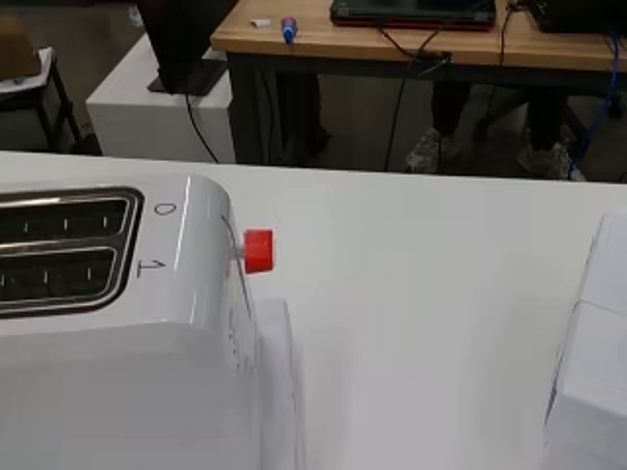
Find the true width of the red lever. Answer in centimetres. Tell me briefly.

It's about 2.0 cm across.

So how far away from us is the red lever in this picture in centimetres? Tell me briefly.

40.0 cm, roughly.

